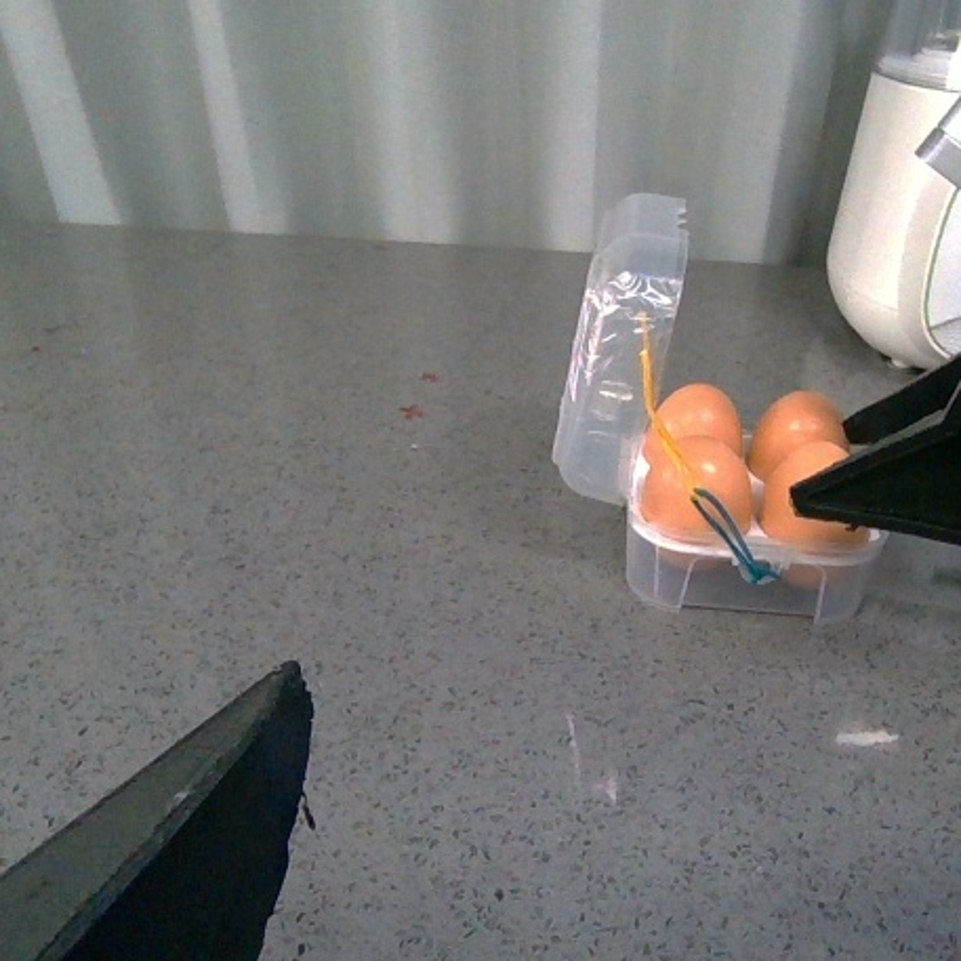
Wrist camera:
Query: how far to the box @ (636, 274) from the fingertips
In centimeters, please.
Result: 18.9
